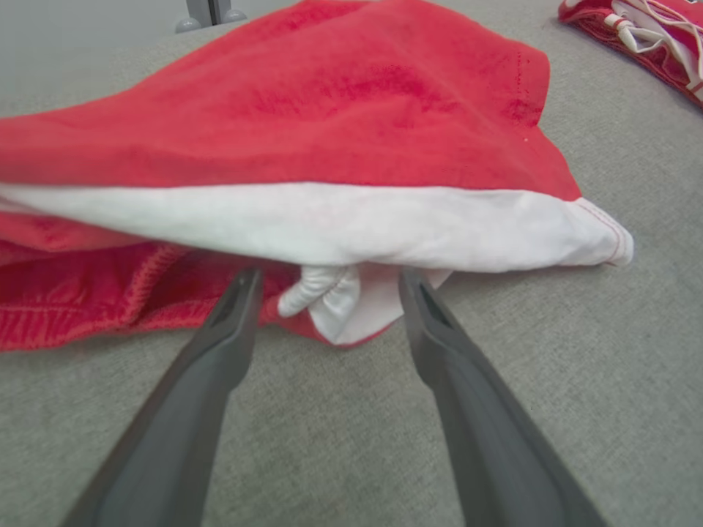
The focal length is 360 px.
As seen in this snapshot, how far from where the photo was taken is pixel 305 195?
0.097 m

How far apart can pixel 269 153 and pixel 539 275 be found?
5.11 inches

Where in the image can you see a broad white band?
(314, 220)

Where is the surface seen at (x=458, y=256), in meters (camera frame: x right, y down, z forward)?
(0.034, -0.002, 0.115)

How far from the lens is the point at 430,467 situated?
122 mm

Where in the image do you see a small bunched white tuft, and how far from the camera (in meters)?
(322, 290), 0.102 meters

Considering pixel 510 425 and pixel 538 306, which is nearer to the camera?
pixel 510 425

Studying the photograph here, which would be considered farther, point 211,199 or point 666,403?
point 666,403

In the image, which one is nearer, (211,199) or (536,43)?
(211,199)

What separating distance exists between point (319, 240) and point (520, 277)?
107mm

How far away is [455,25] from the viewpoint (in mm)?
163

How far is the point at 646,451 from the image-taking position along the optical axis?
134 millimetres

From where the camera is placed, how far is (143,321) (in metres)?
0.124

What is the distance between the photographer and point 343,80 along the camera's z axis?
12.3 centimetres

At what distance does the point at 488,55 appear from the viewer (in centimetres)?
16.8

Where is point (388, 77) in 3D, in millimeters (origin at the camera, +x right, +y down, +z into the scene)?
(14, -67, 127)

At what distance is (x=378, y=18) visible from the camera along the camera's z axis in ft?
0.467

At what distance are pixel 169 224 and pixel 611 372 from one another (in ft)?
0.559

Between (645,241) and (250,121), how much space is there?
0.197 m
